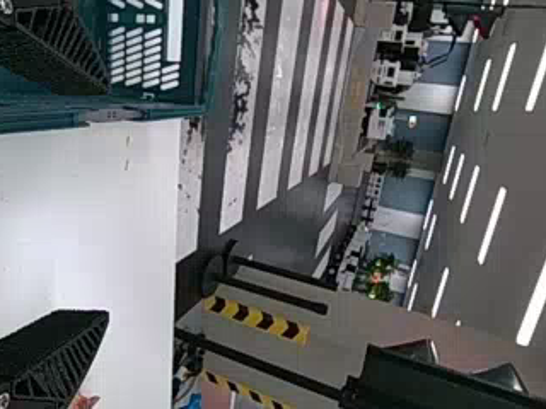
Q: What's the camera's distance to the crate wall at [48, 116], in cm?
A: 23 cm
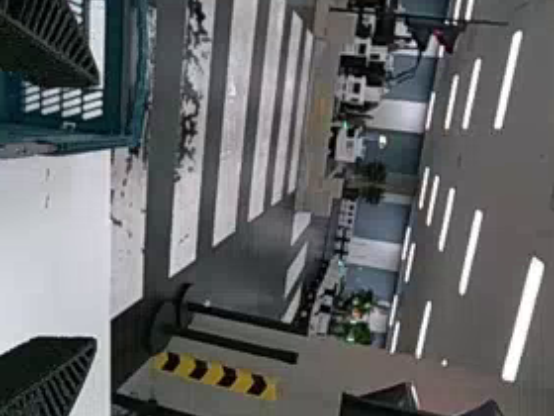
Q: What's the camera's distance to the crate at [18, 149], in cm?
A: 31 cm
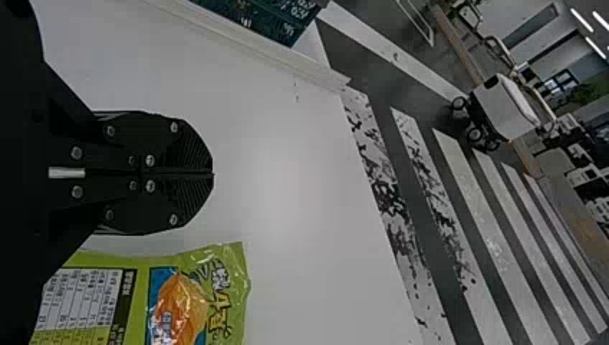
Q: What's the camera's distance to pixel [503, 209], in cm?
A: 352 cm
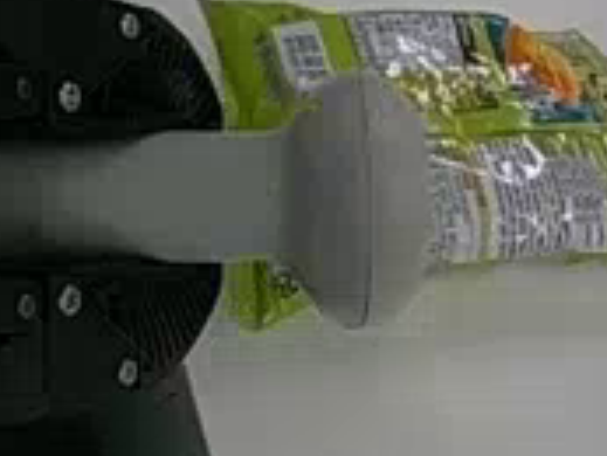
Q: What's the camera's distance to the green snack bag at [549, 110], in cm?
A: 36 cm
